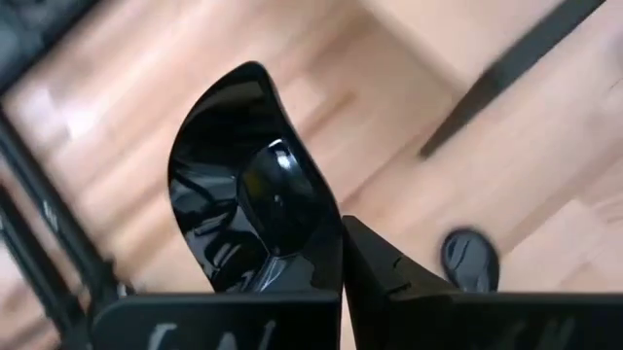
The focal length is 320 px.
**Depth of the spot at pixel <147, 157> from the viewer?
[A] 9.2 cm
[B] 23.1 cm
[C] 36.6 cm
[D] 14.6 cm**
C

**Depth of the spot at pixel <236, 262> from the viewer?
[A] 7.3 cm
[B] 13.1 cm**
B

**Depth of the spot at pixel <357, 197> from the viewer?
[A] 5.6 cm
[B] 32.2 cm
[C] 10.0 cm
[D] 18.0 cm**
B

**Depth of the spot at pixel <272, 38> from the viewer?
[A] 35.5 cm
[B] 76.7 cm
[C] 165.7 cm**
A

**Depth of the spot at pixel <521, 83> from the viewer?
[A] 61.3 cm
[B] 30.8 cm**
B

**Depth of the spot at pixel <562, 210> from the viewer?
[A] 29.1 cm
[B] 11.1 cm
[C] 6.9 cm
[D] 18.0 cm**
A

